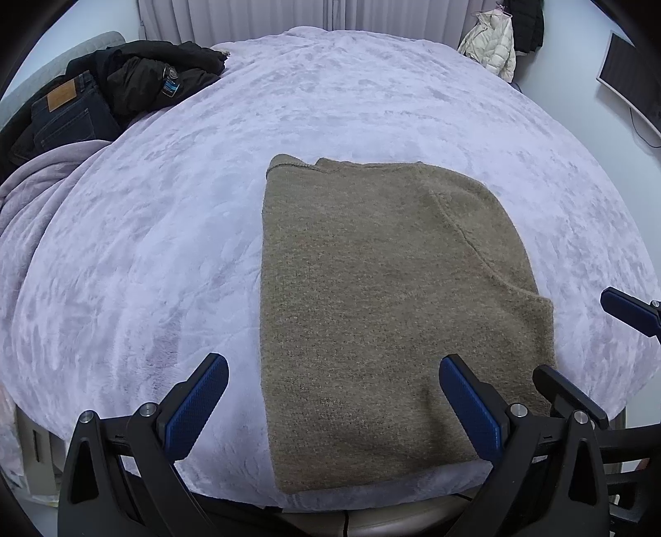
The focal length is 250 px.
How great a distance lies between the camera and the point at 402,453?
0.11 metres

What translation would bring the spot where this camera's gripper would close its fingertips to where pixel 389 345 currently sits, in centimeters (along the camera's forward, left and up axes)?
(0.8, -3.3, -0.1)

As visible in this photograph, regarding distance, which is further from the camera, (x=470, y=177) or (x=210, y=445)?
(x=470, y=177)

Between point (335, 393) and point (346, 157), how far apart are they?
0.888 ft

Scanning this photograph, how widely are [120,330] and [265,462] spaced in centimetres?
17.4

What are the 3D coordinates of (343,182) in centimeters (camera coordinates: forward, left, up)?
(22.4, -1.1, 9.2)

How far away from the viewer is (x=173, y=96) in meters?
0.41

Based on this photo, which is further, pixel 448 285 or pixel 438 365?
pixel 448 285

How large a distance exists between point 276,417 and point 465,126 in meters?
0.48

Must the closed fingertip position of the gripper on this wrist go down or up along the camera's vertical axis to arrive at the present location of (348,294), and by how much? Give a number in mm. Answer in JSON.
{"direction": "up", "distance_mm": 27}

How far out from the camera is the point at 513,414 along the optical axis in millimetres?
60

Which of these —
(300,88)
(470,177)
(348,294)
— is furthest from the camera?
(300,88)

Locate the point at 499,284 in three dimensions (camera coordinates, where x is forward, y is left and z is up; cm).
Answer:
(14.8, -11.4, -0.2)

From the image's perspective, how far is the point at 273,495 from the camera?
0.431 feet

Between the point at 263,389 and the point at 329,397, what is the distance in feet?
0.12

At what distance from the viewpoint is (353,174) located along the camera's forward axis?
0.23m

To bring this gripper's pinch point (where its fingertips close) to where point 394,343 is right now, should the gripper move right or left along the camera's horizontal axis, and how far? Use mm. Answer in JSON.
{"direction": "right", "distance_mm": 35}

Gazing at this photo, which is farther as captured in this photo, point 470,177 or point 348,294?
point 470,177

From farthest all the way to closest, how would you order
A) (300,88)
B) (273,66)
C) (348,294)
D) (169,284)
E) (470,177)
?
(273,66), (300,88), (470,177), (169,284), (348,294)

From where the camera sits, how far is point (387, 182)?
0.22m

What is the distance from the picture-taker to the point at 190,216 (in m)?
0.24

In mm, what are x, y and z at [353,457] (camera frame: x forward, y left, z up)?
(109, -11, -91)

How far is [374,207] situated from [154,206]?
26.7 cm

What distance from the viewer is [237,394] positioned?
15.7 cm

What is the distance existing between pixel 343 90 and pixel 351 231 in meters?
0.40

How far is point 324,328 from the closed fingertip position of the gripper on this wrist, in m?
0.01

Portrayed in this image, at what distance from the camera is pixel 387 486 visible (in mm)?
126
